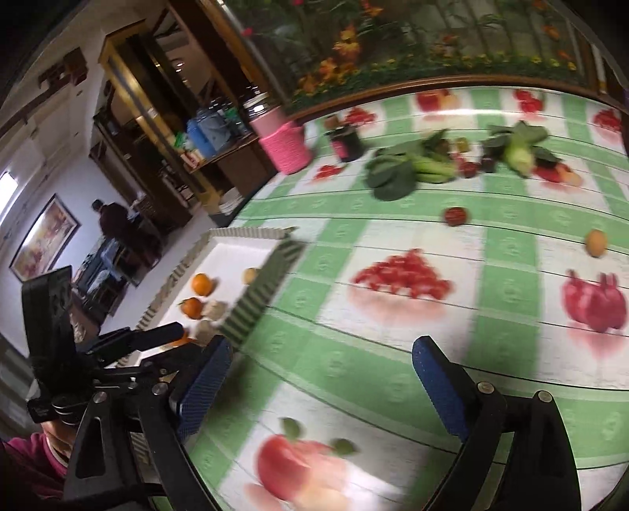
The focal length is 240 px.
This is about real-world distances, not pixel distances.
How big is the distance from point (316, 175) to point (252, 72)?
47.38 inches

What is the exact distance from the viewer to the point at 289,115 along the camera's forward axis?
1248 millimetres

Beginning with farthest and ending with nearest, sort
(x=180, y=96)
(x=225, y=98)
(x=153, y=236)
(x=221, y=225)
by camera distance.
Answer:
1. (x=153, y=236)
2. (x=221, y=225)
3. (x=180, y=96)
4. (x=225, y=98)

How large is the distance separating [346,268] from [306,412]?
145 mm

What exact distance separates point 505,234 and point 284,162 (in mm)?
429

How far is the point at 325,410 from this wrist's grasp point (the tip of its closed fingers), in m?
0.079

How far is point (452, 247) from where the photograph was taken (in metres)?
0.205

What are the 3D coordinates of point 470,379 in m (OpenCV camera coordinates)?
(0.056, 0.040, 0.071)

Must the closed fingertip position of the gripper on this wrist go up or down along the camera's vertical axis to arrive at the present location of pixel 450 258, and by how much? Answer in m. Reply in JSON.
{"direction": "up", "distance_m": 0.047}

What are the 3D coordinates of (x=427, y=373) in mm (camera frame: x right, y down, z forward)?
(46, 44, 91)

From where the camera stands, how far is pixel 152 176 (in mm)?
2861

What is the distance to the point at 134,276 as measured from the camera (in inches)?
120.12

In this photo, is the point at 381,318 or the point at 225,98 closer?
the point at 381,318

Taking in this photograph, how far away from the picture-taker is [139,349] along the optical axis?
0.578 feet

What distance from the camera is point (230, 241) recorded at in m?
0.388

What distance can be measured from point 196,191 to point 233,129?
39.71 inches

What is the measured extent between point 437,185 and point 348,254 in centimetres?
15.1

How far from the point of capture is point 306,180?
0.437 m

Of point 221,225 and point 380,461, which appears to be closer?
point 380,461

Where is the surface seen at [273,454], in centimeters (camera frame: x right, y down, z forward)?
(-3.9, 14.8, 15.1)

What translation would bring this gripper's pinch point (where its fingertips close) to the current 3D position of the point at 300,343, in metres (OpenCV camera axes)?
(-0.020, 0.030, 0.087)

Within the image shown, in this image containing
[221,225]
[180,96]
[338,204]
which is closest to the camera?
[338,204]

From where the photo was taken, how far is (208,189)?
6.574 ft

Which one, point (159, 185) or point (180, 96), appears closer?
point (180, 96)

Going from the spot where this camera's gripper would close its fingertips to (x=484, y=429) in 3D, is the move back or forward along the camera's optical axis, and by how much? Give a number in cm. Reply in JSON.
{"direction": "back", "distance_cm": 8.2}

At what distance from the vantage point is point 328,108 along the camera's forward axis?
1.078 m

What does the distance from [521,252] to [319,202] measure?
284 millimetres
